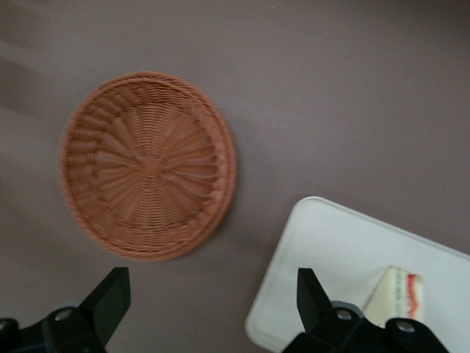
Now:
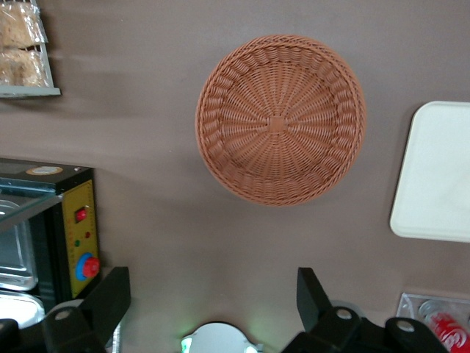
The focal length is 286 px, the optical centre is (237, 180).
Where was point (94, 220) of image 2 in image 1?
out of view
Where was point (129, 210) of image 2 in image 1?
out of view
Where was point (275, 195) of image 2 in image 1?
[123, 243]
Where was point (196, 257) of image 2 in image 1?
[27, 290]
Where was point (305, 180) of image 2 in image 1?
[165, 237]
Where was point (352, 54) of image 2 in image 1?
[248, 122]
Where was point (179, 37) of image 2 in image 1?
[89, 52]
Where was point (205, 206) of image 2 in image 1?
[57, 232]
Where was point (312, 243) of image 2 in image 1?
[158, 317]
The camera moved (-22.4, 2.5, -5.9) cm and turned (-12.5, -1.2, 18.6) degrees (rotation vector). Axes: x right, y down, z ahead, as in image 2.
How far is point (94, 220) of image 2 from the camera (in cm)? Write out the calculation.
Same point in image 1: out of view, so can't triangulate
Depth by eye ≈ 62.8 cm
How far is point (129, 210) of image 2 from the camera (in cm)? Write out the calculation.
Same point in image 1: out of view, so can't triangulate
Depth by eye ≈ 63.1 cm
